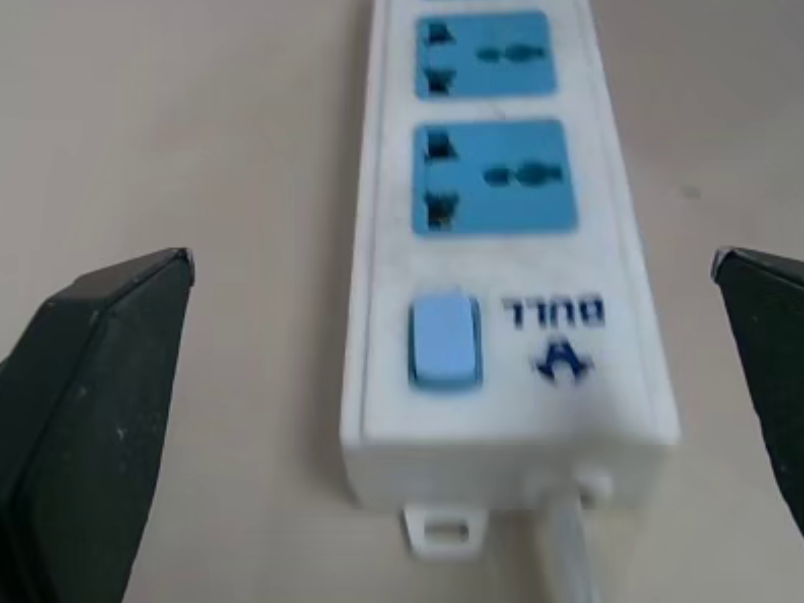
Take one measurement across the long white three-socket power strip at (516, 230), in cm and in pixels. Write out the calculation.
Real span: about 5.4 cm
Edge pixels: (356, 236), (634, 226)
Span in pixels = sqrt((634 - 356)^2 + (236 - 226)^2) = 278 px
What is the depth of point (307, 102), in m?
0.237
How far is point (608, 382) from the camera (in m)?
0.134
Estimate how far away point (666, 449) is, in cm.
13.0
